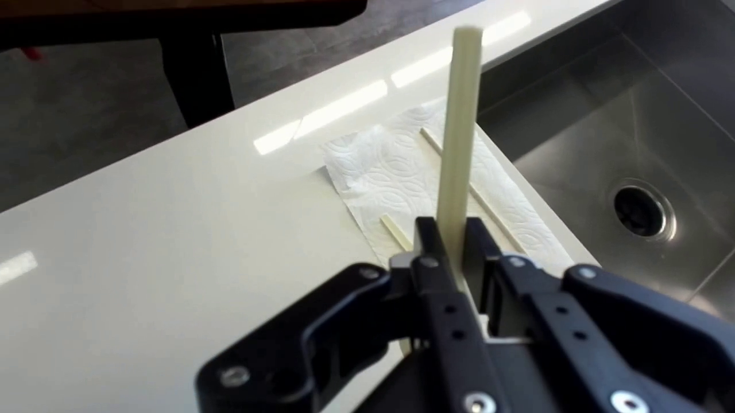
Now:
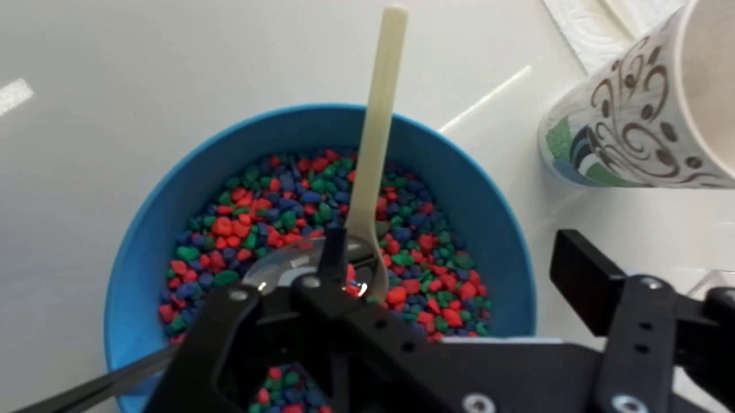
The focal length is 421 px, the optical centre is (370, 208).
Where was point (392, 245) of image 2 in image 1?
out of view
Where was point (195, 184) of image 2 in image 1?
out of view
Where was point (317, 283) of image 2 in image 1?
on the gripper
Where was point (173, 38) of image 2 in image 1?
[146, 345]
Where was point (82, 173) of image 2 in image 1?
out of view
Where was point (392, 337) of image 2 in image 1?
on the gripper
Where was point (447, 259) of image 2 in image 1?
out of view
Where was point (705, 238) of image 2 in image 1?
out of view
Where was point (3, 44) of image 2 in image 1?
[29, 354]
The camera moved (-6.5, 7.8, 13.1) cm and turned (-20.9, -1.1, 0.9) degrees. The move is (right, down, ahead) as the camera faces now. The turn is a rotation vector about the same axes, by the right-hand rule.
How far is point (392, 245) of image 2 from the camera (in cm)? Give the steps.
Same point in image 1: out of view, so can't triangulate
Depth by eye ≈ 20.7 cm
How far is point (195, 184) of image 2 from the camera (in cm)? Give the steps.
Same point in image 1: out of view, so can't triangulate
Depth by eye ≈ 17.6 cm
